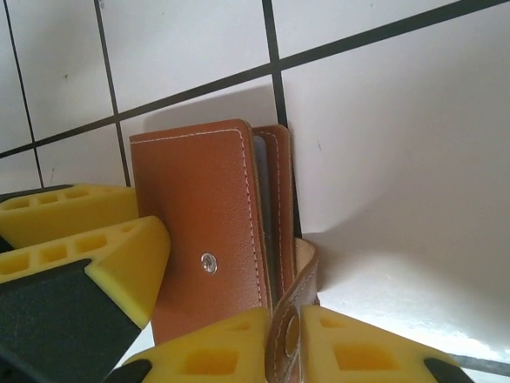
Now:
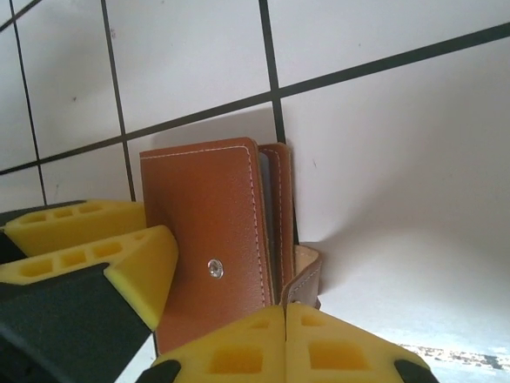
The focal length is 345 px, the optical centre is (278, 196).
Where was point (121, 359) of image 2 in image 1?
[109, 356]
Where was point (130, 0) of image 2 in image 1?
out of view
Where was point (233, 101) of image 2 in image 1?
[229, 76]
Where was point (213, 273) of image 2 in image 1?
[207, 268]
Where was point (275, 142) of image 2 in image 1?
[274, 123]
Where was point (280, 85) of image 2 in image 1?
[281, 56]
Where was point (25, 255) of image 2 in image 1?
[11, 247]
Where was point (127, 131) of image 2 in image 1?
[120, 111]
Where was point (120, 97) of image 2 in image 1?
[111, 74]
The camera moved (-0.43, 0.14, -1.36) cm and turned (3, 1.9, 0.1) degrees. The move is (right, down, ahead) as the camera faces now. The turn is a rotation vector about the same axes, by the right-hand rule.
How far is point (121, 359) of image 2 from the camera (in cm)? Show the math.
Match in image 1: (109, 356)
Lens distortion: small
Without the rotation = (109, 356) rotated by (-3, -1.9, -0.1) degrees = (90, 382)
Parallax in x = 90 − 121 = -31 px
Pixels from centre = 90 − 278 = -188 px
Depth = (focal length × move right − pixels from centre × move ahead) ÷ parallax = (345 × (-0.43) − (-188) × (-1.36)) ÷ (-31) = (-148.35 − 255.68) ÷ (-31) = -404.03 ÷ (-31) = 13.0 cm
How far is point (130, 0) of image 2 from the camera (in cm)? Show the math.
Match in image 1: out of view, so can't triangulate
Depth ≈ 17.5 cm
